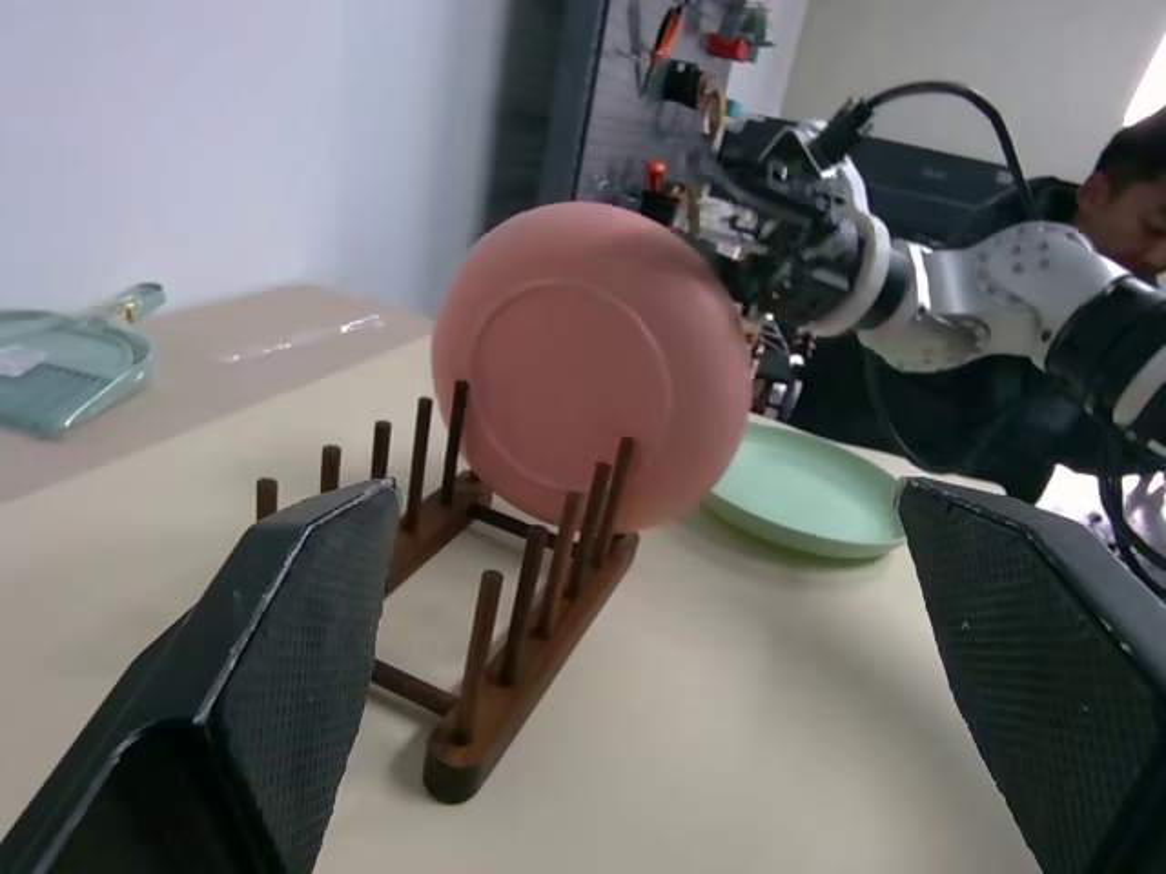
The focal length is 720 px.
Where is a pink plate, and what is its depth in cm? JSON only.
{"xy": [589, 332], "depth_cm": 36.0}
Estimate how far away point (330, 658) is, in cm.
7.7
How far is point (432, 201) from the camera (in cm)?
102.8
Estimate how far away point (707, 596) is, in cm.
41.6
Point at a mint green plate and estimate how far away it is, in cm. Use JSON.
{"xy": [795, 490], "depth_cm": 57.5}
